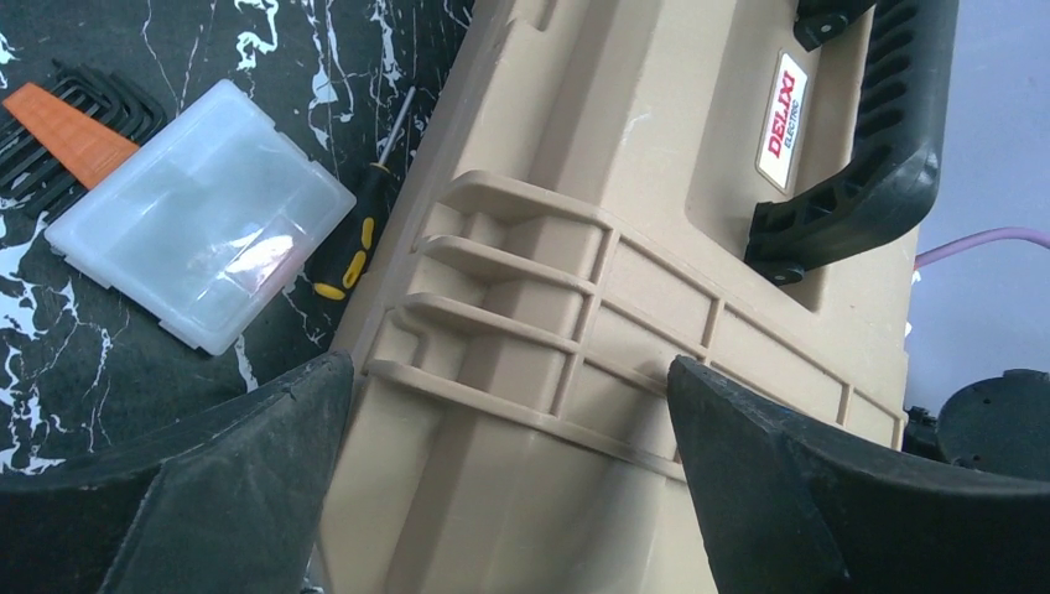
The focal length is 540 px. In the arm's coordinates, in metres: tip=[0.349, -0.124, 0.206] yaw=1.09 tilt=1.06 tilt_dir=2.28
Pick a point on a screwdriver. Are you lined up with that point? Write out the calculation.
Screwdriver: at (341, 259)
Going straight down, the gripper lands at: (506, 365)
Offset right in the picture: about 0.005 m (measured parallel to the ground, though from here the point appears left of the landing spot)
Offset up in the picture: about 0.052 m
Picture right, in the arm's axes = (cos(yaw), sin(yaw)) = (cos(1.09), sin(1.09)) = (0.462, 0.887)
Picture up, in the arm's axes = (-sin(yaw), cos(yaw)) = (-0.887, 0.462)
Move = offset right * picture right + offset up * picture up = 0.005 * (0.462, 0.887) + 0.052 * (-0.887, 0.462) = (-0.044, 0.028) m
Target = tip + move = (0.349, -0.124) + (-0.044, 0.028) = (0.305, -0.096) m
Length of the move = sqrt((-0.044)^2 + 0.028^2) = 0.052 m
Lined up (within 0.02 m)? 0.052 >= 0.02, so no
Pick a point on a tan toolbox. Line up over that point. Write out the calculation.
Tan toolbox: at (559, 272)
Going straight down, the gripper lands at: (506, 365)
Offset right in the picture: about 0.005 m
Offset up in the picture: about 0.024 m
Picture right, in the arm's axes = (cos(yaw), sin(yaw)) = (cos(1.09), sin(1.09)) = (0.462, 0.887)
Picture up, in the arm's axes = (-sin(yaw), cos(yaw)) = (-0.887, 0.462)
Move = offset right * picture right + offset up * picture up = 0.005 * (0.462, 0.887) + 0.024 * (-0.887, 0.462) = (-0.019, 0.016) m
Target = tip + move = (0.349, -0.124) + (-0.019, 0.016) = (0.330, -0.108) m
Length of the move = sqrt((-0.019)^2 + 0.016^2) = 0.025 m
Already lined up (within 0.02 m)? 0.025 >= 0.02, so no
